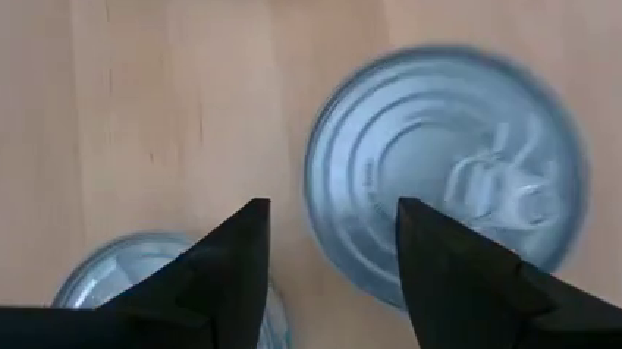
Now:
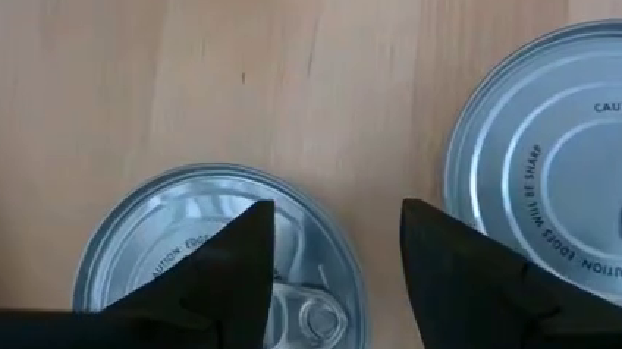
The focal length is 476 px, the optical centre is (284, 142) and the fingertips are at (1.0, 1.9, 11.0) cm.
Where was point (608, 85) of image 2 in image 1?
[411, 99]
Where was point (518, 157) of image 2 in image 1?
[359, 171]
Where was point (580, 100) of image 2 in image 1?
[393, 115]
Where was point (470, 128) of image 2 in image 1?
[320, 156]
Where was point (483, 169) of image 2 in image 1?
[336, 188]
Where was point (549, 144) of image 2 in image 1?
[378, 155]
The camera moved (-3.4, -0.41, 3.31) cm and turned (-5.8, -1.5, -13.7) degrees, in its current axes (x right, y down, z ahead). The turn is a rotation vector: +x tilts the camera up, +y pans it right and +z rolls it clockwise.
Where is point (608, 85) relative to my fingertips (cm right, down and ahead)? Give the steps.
Match in image 1: (411, 99)
Lens distortion: small
With the camera's turn undone = (411, 99) rotated by (5.8, 1.5, 13.7) degrees = (438, 83)
Disparity in x = 438 - 608 = -170 px
Pixels from centre = 438 - 284 = 154 px
Depth = (focal length * move right - pixels from centre * move ahead) / disparity = (476 * (-3.4) - 154 * 3.31) / (-170) = (-1618.4 - 509.74) / (-170) = -2128.14 / (-170) = 12.5 cm
Right of the camera = (x - centre x) * depth / focal length = (608 - 284) * 12.5 / 476 = 8.5 cm
Down from the camera = (y - centre y) * depth / focal length = (85 - 142) * 12.5 / 476 = -1.5 cm
From the fingertips = (right, down, depth) - fingertips = (8.5, -1.5, 12.5) - (1.0, 1.9, 11.0) = (7.5, -3.4, 1.5) cm
Between the fingers? no
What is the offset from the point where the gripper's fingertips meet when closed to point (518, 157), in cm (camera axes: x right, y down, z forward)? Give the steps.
Match in image 1: (359, 171)
Lens distortion: small
With the camera's turn undone = (359, 171) rotated by (5.8, 1.5, 13.7) degrees = (368, 142)
Disparity in x = 368 - 518 = -150 px
Pixels from centre = 368 - 284 = 84 px
Depth = (focal length * move right - pixels from centre * move ahead) / disparity = (476 * (-3.4) - 84 * 3.31) / (-150) = (-1618.4 - 278.04) / (-150) = -1896.44 / (-150) = 12.6 cm
Right of the camera = (x - centre x) * depth / focal length = (518 - 284) * 12.6 / 476 = 6.2 cm
Down from the camera = (y - centre y) * depth / focal length = (157 - 142) * 12.6 / 476 = 0.4 cm
From the fingertips = (right, down, depth) - fingertips = (6.2, 0.4, 12.6) - (1.0, 1.9, 11.0) = (5.2, -1.5, 1.6) cm
Between the fingers? no
